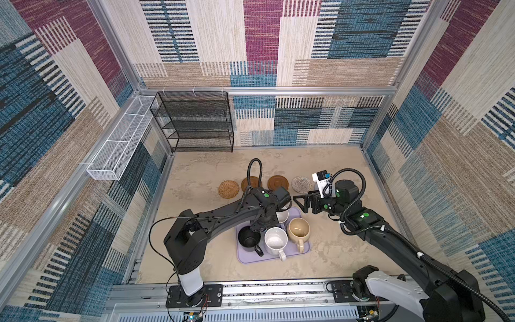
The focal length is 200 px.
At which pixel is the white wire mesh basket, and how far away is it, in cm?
(114, 154), 73.8 cm
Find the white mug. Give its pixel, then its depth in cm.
(276, 238), 86.6 cm
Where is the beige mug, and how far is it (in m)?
(298, 229), 0.893 m
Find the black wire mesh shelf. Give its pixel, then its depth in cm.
(189, 120), 111.1 cm
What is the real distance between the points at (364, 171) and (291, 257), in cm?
63.6
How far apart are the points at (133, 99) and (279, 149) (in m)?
0.789
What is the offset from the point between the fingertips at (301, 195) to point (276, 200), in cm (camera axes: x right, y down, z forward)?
-10.8, -0.4, -14.7
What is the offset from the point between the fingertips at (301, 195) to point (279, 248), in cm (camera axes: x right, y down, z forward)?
-8.8, 19.4, -3.5
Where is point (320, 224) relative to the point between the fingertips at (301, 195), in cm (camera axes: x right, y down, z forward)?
11.0, 15.1, 12.3
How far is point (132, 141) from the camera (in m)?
0.735
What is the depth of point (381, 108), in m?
1.046
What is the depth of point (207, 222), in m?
0.476
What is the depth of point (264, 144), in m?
1.254
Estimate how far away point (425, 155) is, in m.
0.812
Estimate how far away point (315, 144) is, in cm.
126.6
